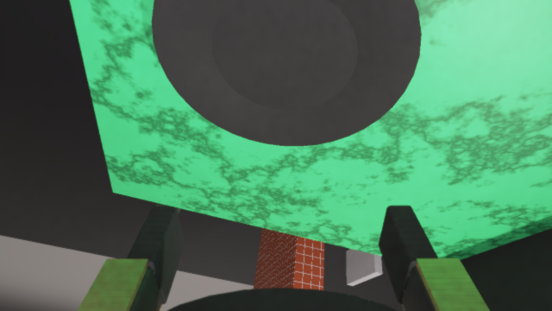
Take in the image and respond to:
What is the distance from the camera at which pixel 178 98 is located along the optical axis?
0.411m

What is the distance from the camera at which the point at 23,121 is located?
6.302 ft

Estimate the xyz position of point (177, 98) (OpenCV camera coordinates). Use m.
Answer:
(-0.129, -0.074, 0.413)

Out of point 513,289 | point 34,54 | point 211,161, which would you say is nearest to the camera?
point 211,161

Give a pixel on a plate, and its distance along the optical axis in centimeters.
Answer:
[288,63], 34.3 centimeters

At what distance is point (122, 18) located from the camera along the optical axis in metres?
0.326

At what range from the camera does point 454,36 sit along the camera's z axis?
0.988 feet

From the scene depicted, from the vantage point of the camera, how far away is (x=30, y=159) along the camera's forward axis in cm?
229.3

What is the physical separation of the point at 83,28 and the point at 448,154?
47.9 cm

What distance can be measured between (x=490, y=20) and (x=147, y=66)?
1.169ft

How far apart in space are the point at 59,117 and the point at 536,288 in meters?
2.209

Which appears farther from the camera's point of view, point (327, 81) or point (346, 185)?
point (346, 185)

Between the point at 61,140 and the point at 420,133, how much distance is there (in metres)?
2.265

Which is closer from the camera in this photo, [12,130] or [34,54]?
[34,54]

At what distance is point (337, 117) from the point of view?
39.0 centimetres

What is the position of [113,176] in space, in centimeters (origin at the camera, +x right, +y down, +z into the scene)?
(-31.1, 4.0, 60.6)

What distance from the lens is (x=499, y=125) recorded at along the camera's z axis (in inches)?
15.23

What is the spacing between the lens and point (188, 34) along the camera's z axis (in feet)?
1.050
